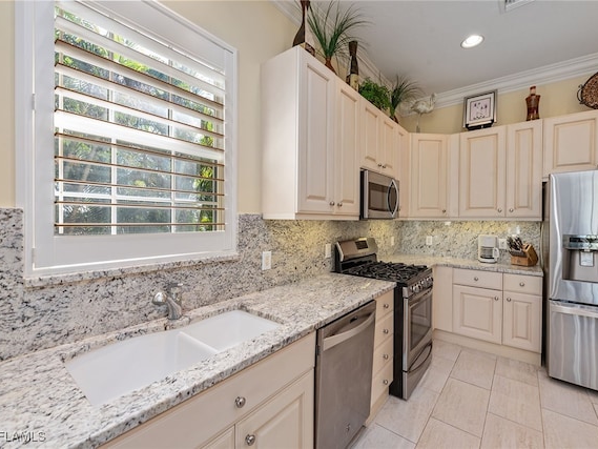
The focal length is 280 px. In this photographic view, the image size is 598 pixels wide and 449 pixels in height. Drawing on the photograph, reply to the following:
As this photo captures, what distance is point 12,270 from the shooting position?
0.94 m

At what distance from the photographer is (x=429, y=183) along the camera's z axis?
10.2 feet

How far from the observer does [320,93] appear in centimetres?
172

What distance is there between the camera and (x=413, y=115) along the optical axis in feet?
11.9

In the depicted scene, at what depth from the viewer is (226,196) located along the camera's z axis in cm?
156

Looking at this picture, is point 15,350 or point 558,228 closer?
point 15,350

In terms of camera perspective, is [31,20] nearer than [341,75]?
Yes

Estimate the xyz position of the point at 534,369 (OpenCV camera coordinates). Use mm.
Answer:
(2124, 1304, 2398)

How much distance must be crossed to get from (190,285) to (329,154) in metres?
1.14

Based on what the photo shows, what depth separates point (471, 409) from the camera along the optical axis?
1900 millimetres

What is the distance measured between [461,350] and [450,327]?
235 millimetres

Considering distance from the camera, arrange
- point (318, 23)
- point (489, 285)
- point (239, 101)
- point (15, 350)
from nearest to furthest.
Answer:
point (15, 350), point (239, 101), point (318, 23), point (489, 285)

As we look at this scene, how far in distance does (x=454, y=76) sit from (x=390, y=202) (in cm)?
168

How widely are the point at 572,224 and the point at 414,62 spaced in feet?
6.51

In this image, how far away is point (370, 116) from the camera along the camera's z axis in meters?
2.26

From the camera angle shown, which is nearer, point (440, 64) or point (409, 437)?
point (409, 437)

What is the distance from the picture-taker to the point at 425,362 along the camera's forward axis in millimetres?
2273

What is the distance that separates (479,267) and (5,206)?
10.9ft

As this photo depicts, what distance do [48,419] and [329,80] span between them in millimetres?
1952

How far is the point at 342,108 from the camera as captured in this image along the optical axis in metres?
1.91

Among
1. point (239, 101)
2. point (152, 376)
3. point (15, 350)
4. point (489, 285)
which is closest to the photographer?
point (15, 350)

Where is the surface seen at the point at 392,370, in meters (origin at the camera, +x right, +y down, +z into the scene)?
(0.70, 1.08, 2.01)

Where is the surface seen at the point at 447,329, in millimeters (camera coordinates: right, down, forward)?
(1612, 1137, 2922)
